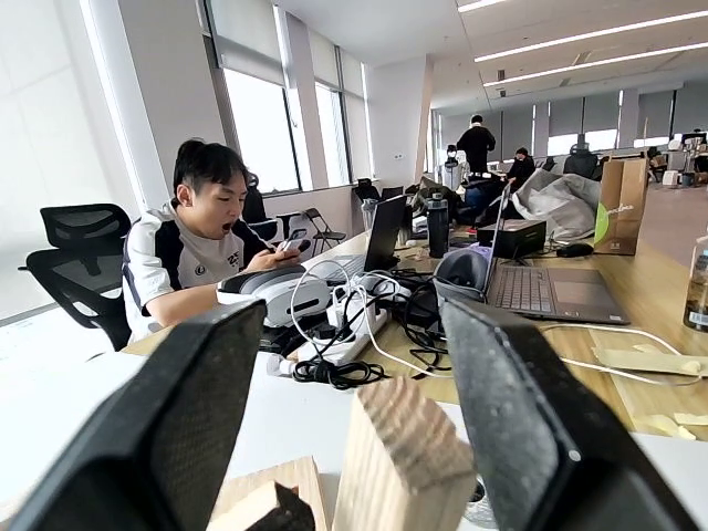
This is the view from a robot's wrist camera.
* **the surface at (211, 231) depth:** 1055 millimeters
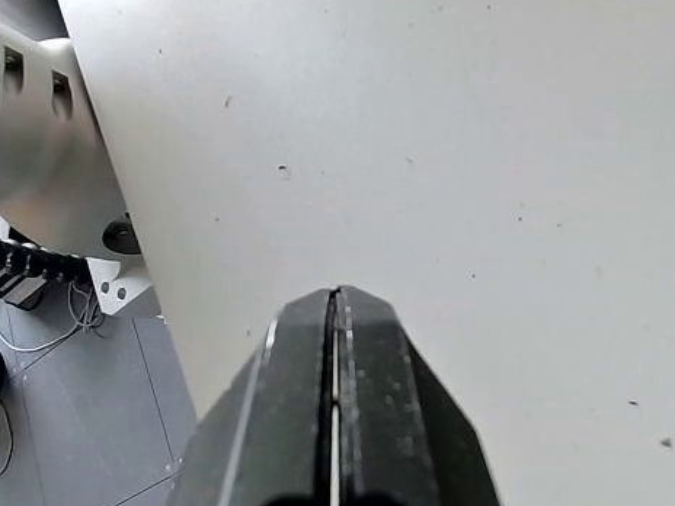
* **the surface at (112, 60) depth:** 224 millimeters
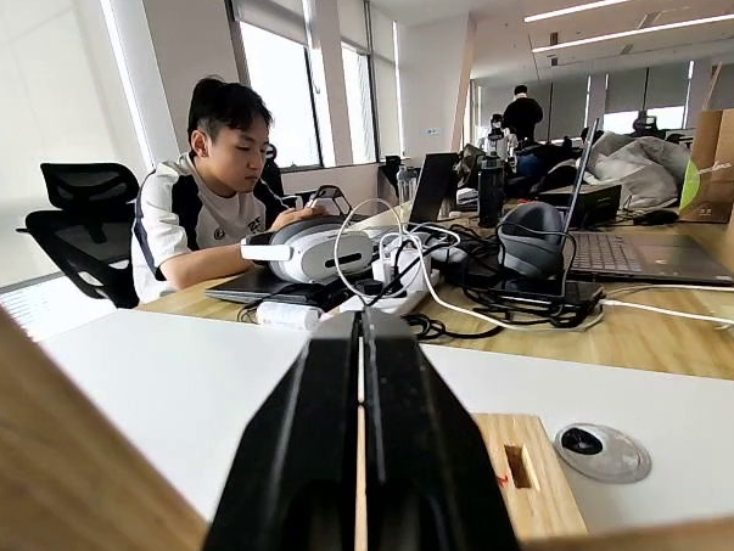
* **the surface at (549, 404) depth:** 315 millimeters
